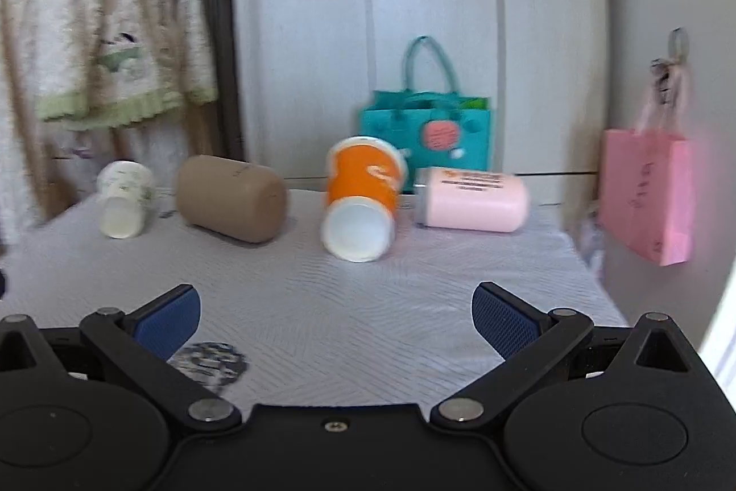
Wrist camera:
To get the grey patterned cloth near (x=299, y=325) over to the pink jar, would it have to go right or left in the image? right
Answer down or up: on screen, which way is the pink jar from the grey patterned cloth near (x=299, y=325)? up
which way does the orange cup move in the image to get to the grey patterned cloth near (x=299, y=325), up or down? down
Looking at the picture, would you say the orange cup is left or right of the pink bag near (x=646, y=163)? left
